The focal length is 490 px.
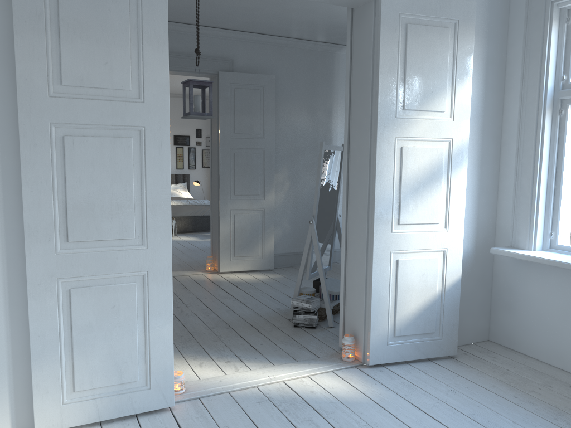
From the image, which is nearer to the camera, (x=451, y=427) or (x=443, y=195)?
(x=451, y=427)

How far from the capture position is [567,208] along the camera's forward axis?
10.6ft

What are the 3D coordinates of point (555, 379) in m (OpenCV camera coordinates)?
(1.68, 0.97, 3.08)

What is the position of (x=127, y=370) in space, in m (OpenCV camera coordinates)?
(-0.80, 0.75, 2.51)

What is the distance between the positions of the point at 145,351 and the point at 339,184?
2392mm

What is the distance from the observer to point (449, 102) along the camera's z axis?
3158mm

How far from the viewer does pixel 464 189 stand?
3260 mm

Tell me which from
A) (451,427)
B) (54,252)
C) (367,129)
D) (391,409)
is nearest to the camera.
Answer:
(54,252)

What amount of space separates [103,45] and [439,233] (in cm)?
226

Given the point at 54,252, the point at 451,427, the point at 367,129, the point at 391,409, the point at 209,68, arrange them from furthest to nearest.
the point at 209,68 → the point at 367,129 → the point at 391,409 → the point at 451,427 → the point at 54,252

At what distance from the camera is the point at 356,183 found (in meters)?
3.26

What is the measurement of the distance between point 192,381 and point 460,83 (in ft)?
8.20

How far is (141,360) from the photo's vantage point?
254cm

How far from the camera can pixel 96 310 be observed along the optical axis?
2408mm

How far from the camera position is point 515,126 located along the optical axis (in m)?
3.47

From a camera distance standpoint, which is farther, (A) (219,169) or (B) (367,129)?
(A) (219,169)

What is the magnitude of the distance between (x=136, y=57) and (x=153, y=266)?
102 cm

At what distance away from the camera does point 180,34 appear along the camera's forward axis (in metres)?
5.45

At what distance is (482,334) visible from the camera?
3727 mm

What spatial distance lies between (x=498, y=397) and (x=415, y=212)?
1.18 m

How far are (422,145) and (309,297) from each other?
1.56 metres

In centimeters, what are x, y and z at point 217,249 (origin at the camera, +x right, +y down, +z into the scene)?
(-82, 32, 596)

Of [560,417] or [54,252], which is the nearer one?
[54,252]
